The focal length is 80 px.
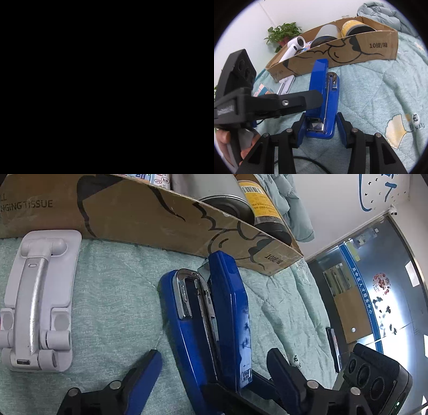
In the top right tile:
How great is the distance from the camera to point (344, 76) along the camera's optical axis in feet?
0.551

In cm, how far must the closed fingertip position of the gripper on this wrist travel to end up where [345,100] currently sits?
4.5

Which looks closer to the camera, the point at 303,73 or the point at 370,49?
the point at 370,49

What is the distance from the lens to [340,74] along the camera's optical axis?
0.178 m

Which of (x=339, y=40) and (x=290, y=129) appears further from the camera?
(x=339, y=40)

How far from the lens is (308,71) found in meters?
0.229

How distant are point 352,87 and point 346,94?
0.019 meters

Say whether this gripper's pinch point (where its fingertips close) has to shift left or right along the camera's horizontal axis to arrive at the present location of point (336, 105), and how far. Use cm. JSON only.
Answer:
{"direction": "right", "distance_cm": 2.2}

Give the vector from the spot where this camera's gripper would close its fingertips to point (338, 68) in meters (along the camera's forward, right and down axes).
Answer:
(0.066, 0.040, -0.097)

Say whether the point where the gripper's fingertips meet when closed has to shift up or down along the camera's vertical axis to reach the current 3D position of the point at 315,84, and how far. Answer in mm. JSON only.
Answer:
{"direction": "up", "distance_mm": 49}

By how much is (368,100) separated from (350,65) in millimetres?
105

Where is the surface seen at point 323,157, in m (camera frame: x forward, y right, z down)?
(0.091, 0.003, 0.093)

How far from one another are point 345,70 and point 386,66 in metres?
0.098

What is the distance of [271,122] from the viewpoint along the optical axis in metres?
0.176

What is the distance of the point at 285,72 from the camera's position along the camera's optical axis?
9.59 inches

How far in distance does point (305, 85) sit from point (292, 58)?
7.9cm

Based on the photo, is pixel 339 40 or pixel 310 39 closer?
pixel 339 40

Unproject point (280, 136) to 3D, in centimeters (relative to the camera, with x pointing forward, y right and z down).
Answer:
(6.3, -4.0, 4.2)

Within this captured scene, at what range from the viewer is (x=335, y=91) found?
0.425 feet

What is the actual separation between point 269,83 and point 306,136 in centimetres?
35.0

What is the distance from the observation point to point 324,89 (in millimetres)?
120

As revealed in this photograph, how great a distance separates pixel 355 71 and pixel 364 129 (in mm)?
120

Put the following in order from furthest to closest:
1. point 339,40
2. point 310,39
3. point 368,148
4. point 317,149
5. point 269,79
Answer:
point 310,39, point 269,79, point 339,40, point 317,149, point 368,148

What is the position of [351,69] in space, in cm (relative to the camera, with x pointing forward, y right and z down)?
(17.4, 6.7, -5.3)

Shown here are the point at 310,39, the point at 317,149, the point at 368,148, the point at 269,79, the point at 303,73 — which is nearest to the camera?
the point at 368,148

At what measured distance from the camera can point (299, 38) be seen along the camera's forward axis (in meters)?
0.268

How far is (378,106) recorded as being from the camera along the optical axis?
102 mm
